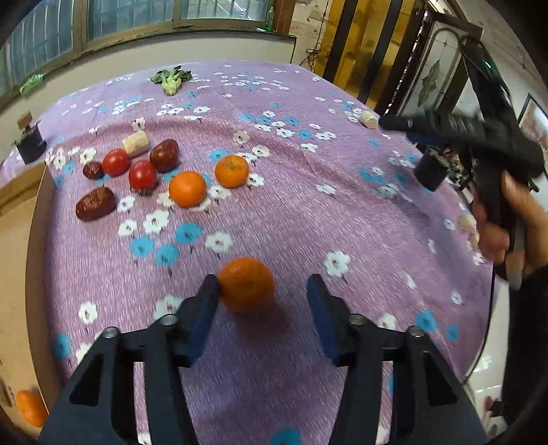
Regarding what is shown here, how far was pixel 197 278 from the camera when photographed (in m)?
0.146

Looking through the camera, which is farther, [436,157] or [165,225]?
[436,157]

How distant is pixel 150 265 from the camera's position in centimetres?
14.3

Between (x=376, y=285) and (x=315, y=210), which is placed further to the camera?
(x=315, y=210)

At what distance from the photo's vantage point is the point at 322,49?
109.2 cm

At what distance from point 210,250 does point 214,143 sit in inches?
5.71

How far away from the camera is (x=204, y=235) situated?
167 mm

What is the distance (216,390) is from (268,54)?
1.569 m

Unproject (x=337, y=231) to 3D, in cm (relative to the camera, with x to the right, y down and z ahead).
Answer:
(6.7, 0.7, 18.6)

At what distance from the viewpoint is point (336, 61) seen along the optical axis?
1079 millimetres

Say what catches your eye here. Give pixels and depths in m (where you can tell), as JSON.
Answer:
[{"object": "cardboard tray", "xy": [36, 240]}, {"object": "green leafy vegetable", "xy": [170, 80], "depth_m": 0.334}, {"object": "lone orange", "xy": [247, 286], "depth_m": 0.120}]

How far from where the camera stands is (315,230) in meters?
0.187

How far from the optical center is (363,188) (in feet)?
0.719

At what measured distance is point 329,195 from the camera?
204 mm

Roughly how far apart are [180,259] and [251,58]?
1.430m

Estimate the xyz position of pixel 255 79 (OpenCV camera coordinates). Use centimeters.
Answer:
(-2.1, -35.8, 43.4)

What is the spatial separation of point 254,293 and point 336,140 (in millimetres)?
272

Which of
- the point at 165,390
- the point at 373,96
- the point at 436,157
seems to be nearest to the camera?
the point at 165,390
